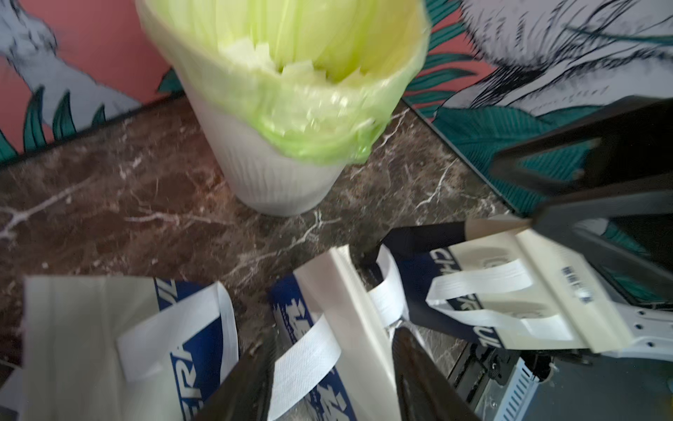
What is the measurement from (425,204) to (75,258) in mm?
616

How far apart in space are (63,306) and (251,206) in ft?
0.971

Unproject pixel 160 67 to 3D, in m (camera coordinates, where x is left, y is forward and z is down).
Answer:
(0.332, 0.461, -0.250)

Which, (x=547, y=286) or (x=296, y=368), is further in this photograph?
(x=547, y=286)

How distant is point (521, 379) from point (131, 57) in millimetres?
883

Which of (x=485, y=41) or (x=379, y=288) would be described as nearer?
(x=379, y=288)

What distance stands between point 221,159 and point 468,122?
60.6 centimetres

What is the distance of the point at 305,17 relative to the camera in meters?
0.354

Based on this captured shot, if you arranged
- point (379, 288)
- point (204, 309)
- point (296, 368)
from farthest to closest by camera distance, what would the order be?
1. point (204, 309)
2. point (379, 288)
3. point (296, 368)

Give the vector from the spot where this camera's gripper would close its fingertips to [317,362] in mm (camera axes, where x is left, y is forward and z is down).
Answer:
(9, 56, 45)

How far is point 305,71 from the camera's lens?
15.97 inches

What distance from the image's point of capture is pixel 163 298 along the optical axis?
0.655ft

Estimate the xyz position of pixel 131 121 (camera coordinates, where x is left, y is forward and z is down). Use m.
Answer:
(0.372, 0.442, -0.145)

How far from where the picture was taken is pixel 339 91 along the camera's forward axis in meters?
0.171

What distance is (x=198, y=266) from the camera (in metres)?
0.377

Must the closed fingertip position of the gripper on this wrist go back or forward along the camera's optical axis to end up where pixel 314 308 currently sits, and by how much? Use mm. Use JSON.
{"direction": "forward", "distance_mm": 82}

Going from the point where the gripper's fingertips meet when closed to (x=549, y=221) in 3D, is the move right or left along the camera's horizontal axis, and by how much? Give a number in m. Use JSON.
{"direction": "right", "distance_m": 0.099}

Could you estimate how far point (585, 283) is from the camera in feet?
0.645

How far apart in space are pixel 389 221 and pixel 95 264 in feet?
1.619

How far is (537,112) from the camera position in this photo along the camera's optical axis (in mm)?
501

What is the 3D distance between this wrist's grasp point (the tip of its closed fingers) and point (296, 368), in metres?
0.077

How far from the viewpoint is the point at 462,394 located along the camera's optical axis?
0.399 metres

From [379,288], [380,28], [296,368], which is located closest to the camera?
[296,368]

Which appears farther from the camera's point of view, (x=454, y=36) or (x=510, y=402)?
(x=454, y=36)

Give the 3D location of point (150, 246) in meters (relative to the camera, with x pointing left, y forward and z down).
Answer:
(0.284, 0.372, 0.062)

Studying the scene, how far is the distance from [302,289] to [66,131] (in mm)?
545

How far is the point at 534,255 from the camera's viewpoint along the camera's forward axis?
207mm
